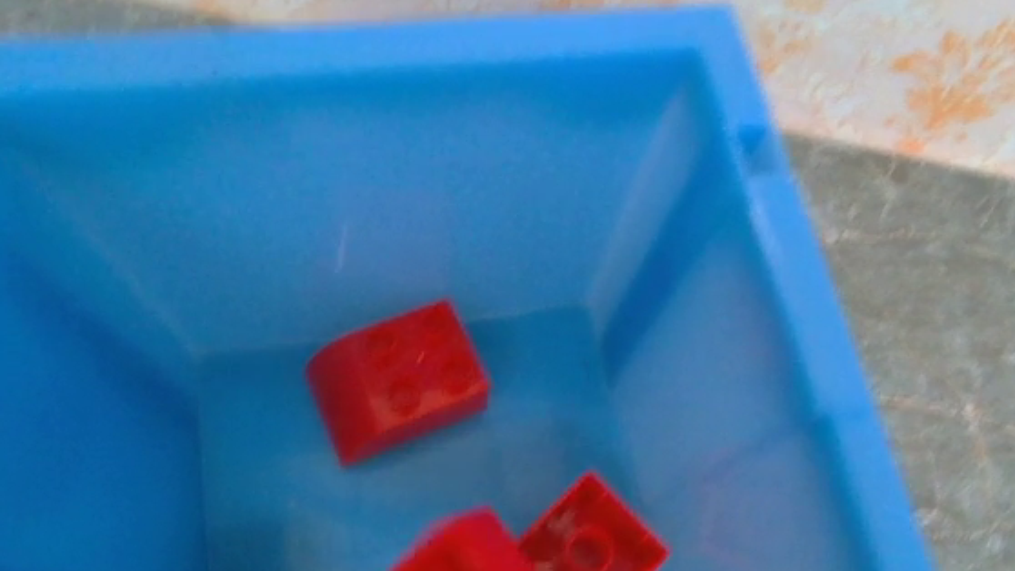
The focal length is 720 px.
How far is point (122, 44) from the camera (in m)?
0.12
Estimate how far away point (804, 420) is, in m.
0.13
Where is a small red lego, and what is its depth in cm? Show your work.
Position in the image: (401, 379)
Edge pixels: (321, 410), (473, 349)
Size in the image = √((473 − 321)² + (410 − 349)²) = 164 px
Physical size ≈ 4.8 cm
Distance from the camera = focal length × physical size ÷ size in the image = 720 × 4.8 ÷ 164 = 21.1 cm
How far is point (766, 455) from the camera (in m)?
0.14
